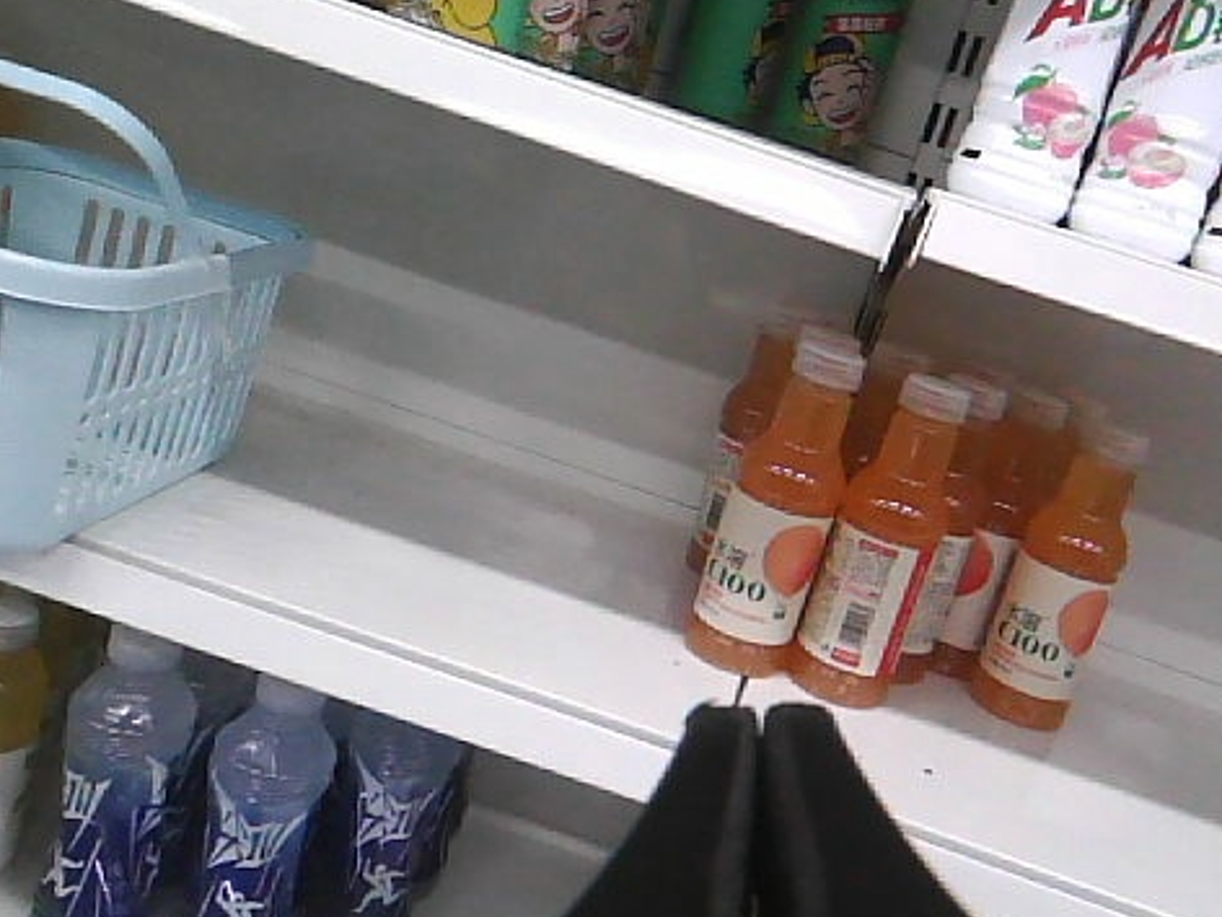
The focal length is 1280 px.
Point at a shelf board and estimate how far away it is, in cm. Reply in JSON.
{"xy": [627, 133], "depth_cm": 56.6}
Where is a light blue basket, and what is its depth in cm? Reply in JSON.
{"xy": [104, 301], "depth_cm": 56.7}
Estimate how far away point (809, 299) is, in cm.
92.7
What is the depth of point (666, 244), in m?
0.93
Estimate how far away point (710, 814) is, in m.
0.09
